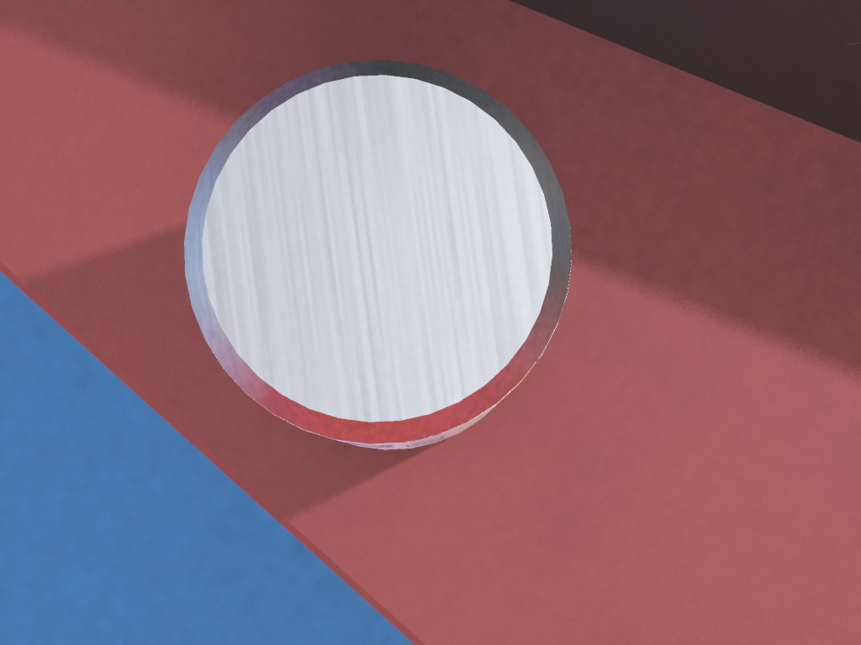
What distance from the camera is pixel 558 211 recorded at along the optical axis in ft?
1.003

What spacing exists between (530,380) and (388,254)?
0.116 metres

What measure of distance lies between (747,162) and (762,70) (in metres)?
0.031

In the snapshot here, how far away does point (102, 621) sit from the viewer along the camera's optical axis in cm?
119.3

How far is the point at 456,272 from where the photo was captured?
0.992 feet

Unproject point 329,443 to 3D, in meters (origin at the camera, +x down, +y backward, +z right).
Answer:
(0.031, -0.409, -0.026)

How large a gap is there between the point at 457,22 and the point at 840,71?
0.335 ft

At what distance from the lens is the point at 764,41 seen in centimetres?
37.1

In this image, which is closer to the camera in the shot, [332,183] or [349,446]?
[332,183]

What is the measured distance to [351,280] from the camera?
30.2 cm

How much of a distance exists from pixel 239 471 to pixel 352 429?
11.4 centimetres

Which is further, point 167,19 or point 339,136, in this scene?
point 167,19

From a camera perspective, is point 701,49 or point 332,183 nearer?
point 332,183

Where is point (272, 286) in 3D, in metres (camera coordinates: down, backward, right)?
(-0.007, -0.302, -0.030)

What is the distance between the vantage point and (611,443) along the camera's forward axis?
0.409 meters

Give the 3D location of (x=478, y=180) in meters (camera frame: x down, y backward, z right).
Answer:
(-0.027, -0.304, 0.009)

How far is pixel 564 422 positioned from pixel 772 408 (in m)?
0.053

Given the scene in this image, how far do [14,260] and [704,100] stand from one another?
0.183 metres

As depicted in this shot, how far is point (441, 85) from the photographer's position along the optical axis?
30.6 cm

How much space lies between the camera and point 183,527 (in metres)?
1.199

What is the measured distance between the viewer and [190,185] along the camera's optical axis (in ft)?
1.363
